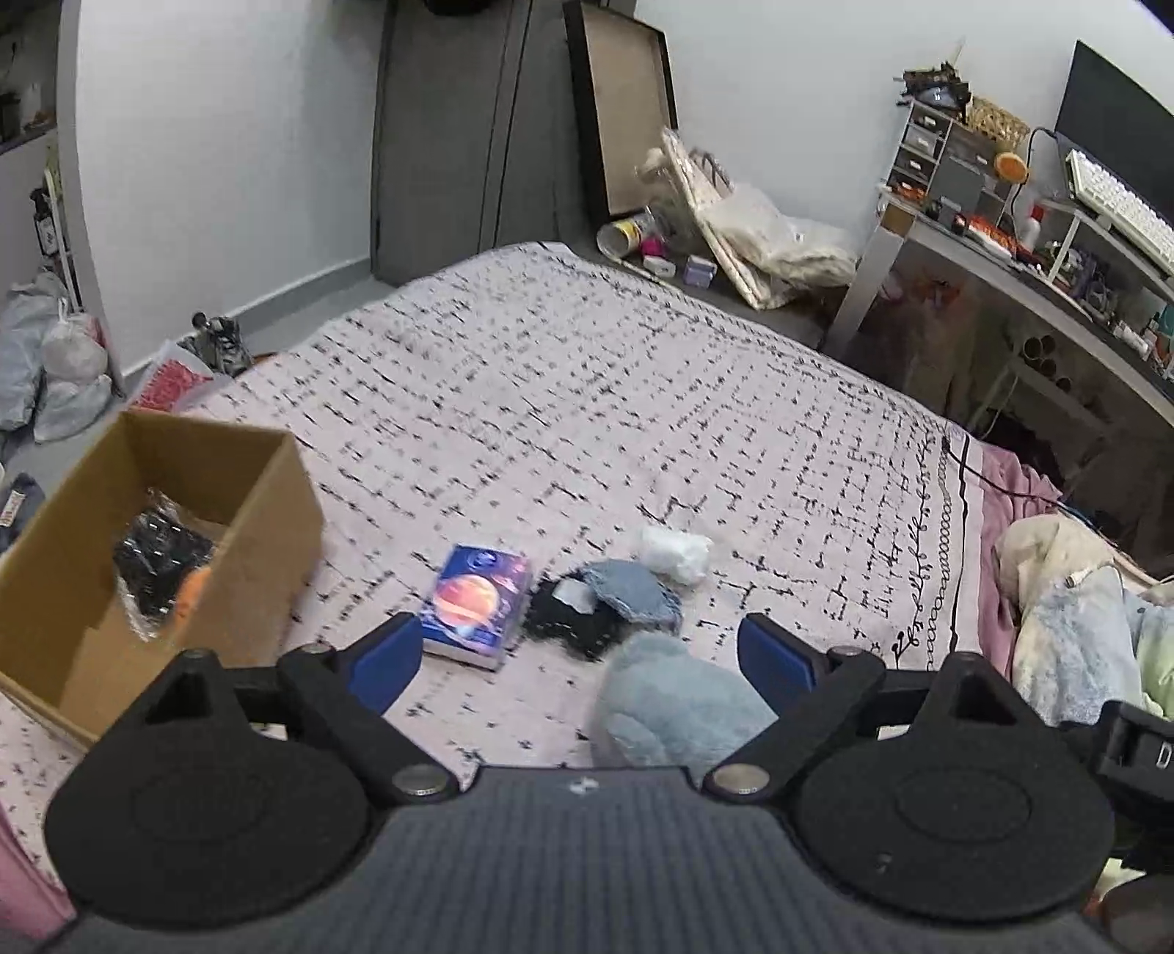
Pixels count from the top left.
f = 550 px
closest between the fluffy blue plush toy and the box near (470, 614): fluffy blue plush toy
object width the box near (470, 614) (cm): 5.4
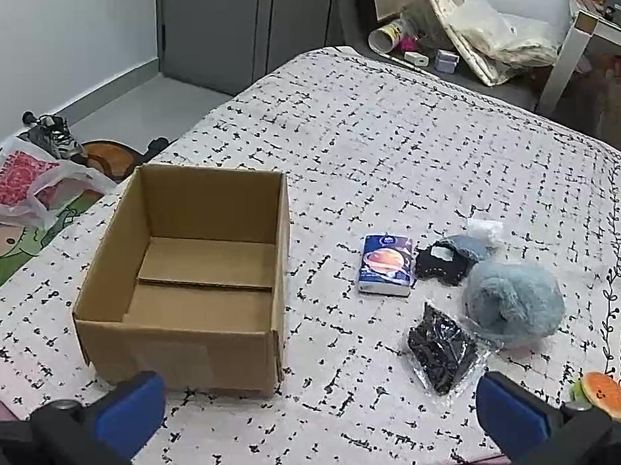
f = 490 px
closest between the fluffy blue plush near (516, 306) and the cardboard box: fluffy blue plush
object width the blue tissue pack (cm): 5.5
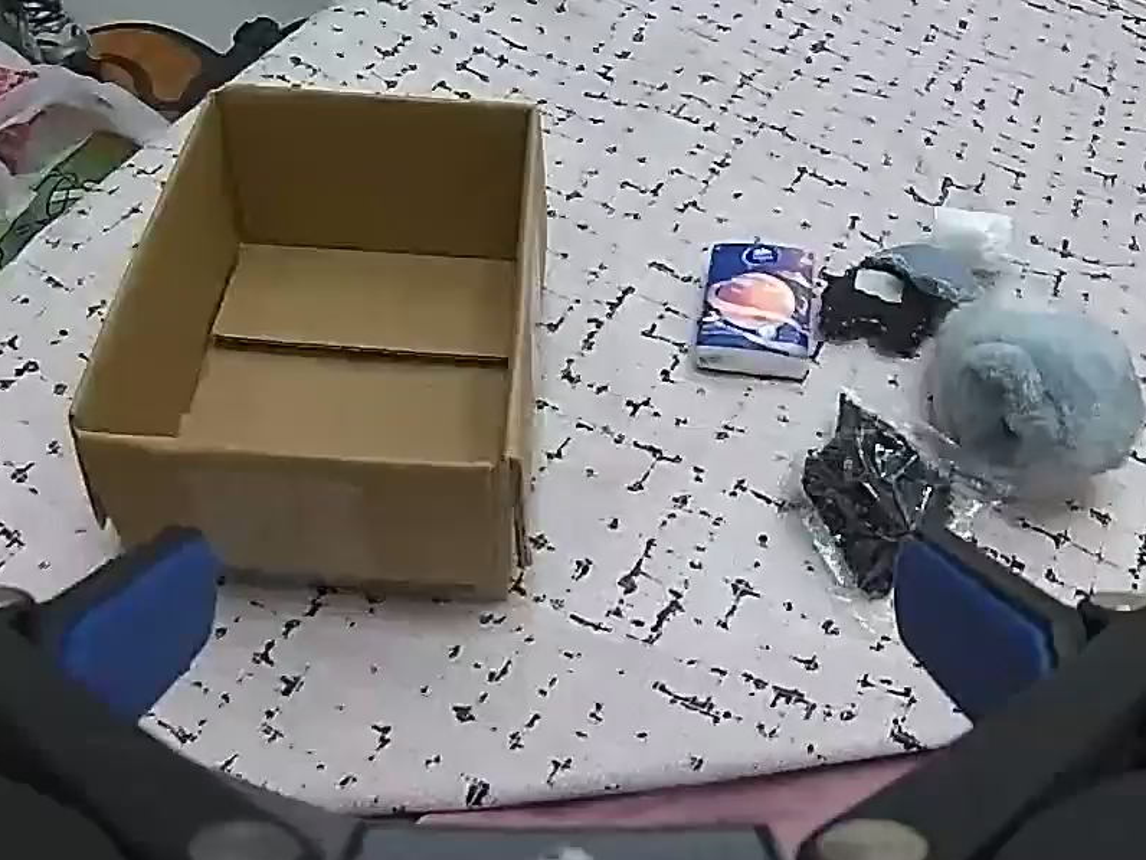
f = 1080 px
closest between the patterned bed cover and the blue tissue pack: blue tissue pack
